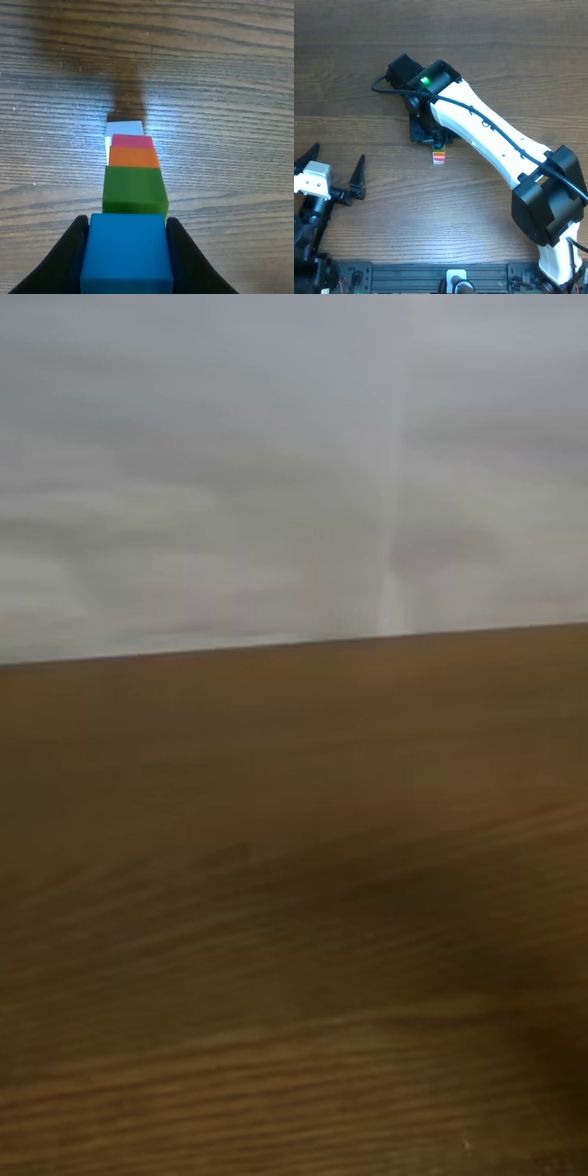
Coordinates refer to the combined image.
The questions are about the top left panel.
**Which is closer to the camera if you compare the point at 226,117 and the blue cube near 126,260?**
blue cube near 126,260

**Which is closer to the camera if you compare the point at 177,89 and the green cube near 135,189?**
green cube near 135,189

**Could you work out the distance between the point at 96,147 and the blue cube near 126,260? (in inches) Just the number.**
5.3

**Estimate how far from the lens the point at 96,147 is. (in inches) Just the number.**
8.0

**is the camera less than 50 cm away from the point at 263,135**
yes

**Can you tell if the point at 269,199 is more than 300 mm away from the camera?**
no

